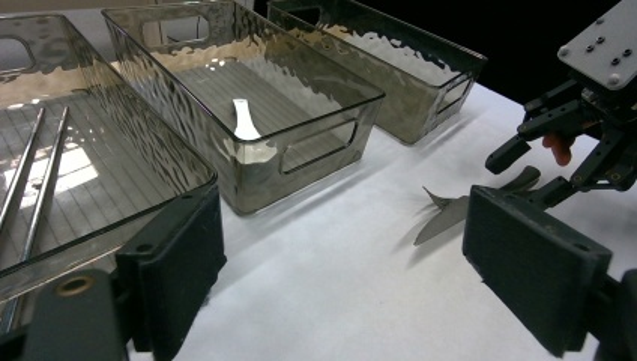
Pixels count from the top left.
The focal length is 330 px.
Roughly how much farther back than the point at (415, 325) is the knife @ (443, 220)?

2.2 in

Roughly how much farther back than the point at (87, 283) is the point at (322, 313)?

6.2 in

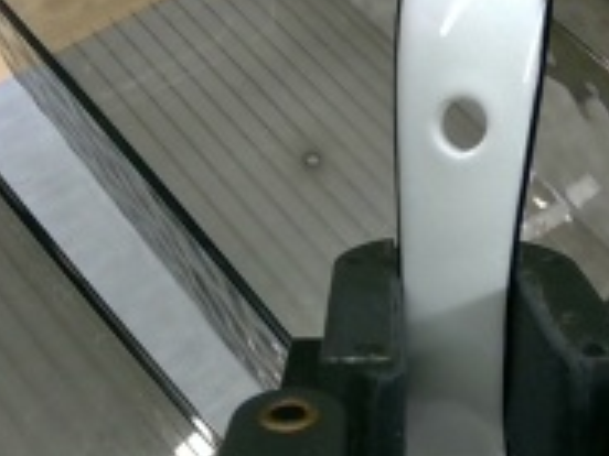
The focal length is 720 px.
Roughly how much farther back than the white spoon @ (468, 166) is the point at (157, 335)?

7.4 in

Roughly how much farther back than the point at (187, 219) is the point at (322, 266)?

3.0 in

